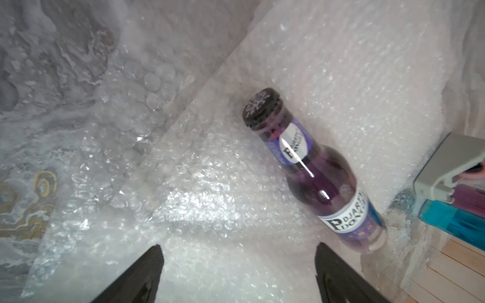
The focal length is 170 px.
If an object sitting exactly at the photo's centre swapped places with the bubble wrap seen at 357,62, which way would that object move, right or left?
right
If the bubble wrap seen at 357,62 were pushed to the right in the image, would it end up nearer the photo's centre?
no
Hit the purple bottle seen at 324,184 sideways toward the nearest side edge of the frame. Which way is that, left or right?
right
